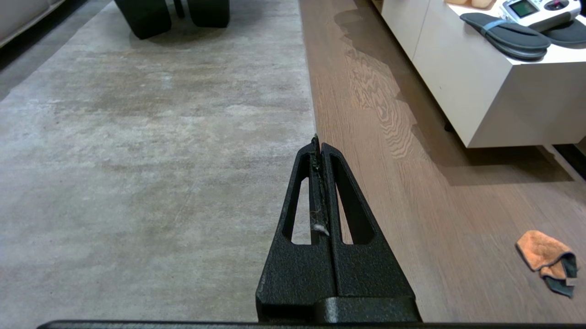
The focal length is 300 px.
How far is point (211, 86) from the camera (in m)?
1.422
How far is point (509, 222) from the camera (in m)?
0.891
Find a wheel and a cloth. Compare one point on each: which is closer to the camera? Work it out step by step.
Wheel: at (206, 18), depth ≈ 184.7 cm
Cloth: at (550, 257), depth ≈ 77.2 cm
Depths: 77.2 < 184.7
Closer to the camera: cloth
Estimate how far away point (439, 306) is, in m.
0.734
